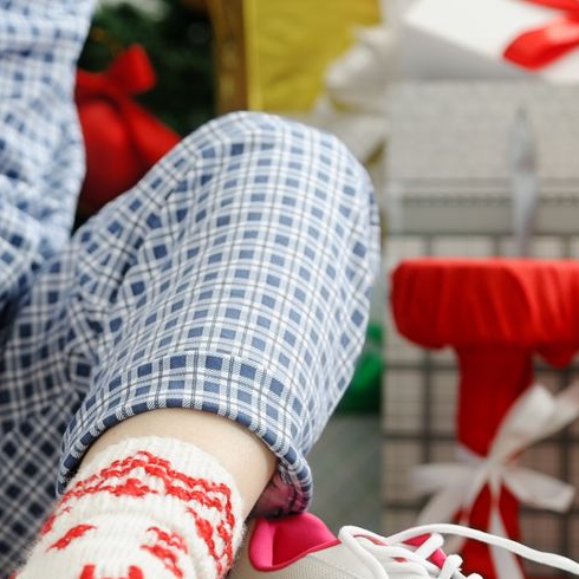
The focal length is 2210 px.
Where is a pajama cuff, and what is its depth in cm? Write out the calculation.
Position in the image: (203, 395)
Opposite edges: (88, 395), (308, 435)
Apparent size = sqrt((308 - 88)^2 + (435 - 395)^2) = 224 px
Actual size ≈ 12.3 cm
Distance from the camera = focal length * actual size / apparent size = 2210 * 12.3 / 224 = 121.4 cm
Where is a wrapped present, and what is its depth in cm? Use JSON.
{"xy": [500, 395], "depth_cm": 164.6}
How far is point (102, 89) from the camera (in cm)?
199.0
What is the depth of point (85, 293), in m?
1.416
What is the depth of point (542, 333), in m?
1.587
